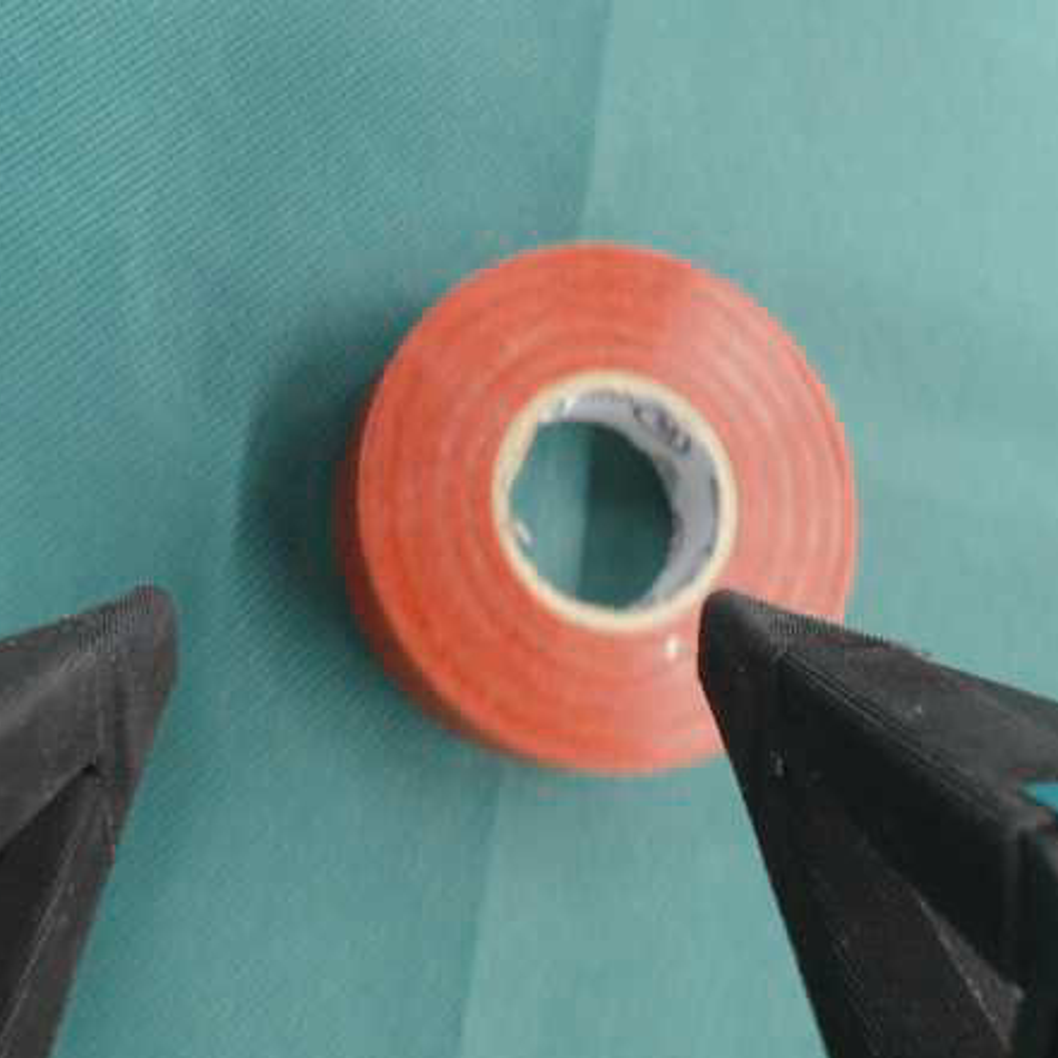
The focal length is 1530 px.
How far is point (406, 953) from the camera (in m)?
0.21
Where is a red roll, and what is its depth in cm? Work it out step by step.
Pixel: (632, 341)
Edges: (418, 697), (771, 317)
Span in pixels = √((771 - 418)² + (697 - 317)²) = 519 px
Physical span ≈ 7.3 cm
Distance from the camera = focal length · physical span / span in pixels = 1530 · 7.3 / 519 = 21.5 cm
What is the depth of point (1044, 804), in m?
0.10
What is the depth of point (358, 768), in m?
0.22
